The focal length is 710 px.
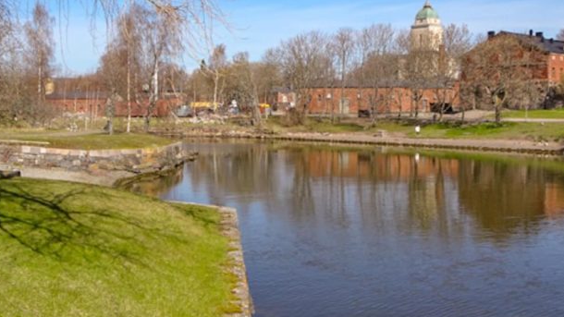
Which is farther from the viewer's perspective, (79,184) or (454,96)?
(454,96)

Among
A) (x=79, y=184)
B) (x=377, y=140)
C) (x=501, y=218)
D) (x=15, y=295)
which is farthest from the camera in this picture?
(x=377, y=140)

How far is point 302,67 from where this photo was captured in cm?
7519

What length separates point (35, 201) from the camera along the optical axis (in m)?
12.1

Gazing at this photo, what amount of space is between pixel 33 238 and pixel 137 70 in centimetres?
934

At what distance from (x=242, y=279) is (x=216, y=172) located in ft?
78.4

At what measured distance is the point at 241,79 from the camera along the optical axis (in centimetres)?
6785

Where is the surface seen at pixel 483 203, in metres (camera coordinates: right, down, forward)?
(6.87, 1.55, 24.41)

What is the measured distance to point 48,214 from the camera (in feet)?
36.1

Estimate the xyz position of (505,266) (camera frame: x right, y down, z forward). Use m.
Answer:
(4.70, 2.28, 15.08)

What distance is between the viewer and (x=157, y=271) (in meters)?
9.74

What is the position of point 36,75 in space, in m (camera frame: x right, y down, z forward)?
(-13.48, -4.57, 38.85)

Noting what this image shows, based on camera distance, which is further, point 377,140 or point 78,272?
point 377,140

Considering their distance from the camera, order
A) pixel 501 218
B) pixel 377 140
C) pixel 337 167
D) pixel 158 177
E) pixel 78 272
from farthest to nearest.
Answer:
pixel 377 140
pixel 337 167
pixel 158 177
pixel 501 218
pixel 78 272

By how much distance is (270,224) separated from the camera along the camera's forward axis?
1975 centimetres

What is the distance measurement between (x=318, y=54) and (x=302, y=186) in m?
51.2

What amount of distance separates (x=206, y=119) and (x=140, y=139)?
120 feet

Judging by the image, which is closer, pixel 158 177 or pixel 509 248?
pixel 509 248

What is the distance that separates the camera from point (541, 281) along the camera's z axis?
13915 mm

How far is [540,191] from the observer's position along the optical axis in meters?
28.0

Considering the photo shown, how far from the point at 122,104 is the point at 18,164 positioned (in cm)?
4506

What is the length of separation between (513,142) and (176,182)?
1229 inches

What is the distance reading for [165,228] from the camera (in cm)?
1275
